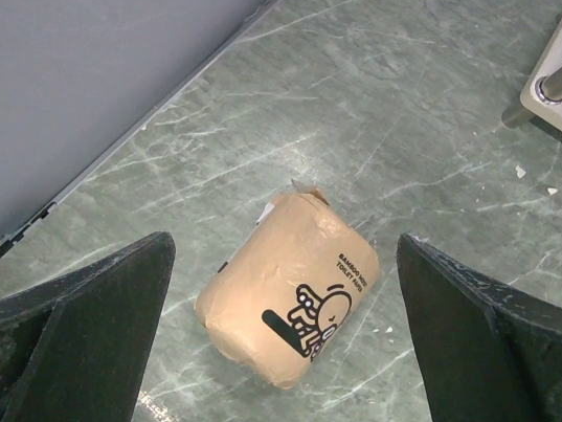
How much lateral travel brings the tool tip in line with the tan-wrapped roll at (272, 307)? Tell me briefly. 2.0 cm left to line up with the tan-wrapped roll at (272, 307).
2.5 cm forward along the gripper axis — would that still leave it short of the tan-wrapped roll at (272, 307)? (Y/N) Y
